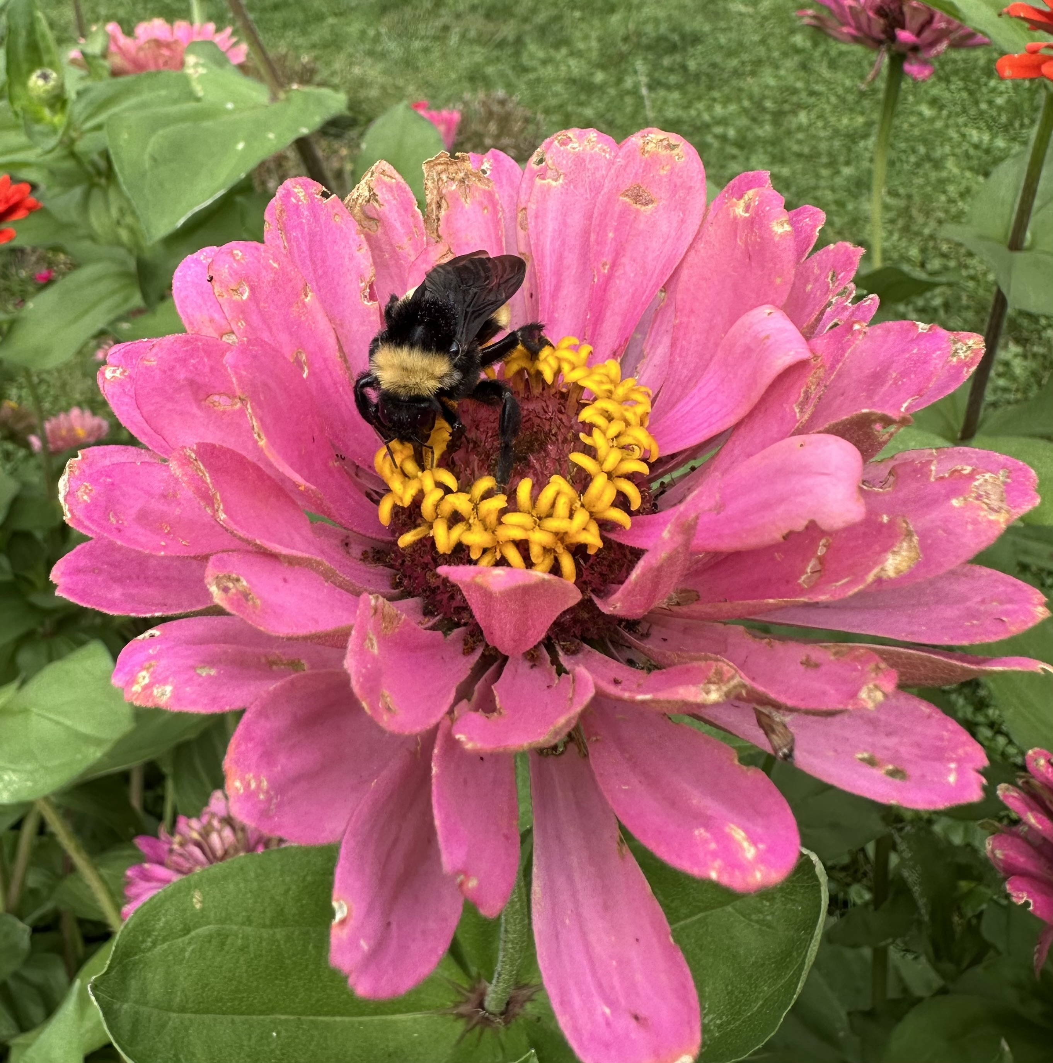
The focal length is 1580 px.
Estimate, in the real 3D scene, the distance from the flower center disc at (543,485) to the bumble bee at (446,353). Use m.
0.014

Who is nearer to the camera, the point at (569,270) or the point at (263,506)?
point at (263,506)

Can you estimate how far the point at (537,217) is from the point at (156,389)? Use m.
0.039

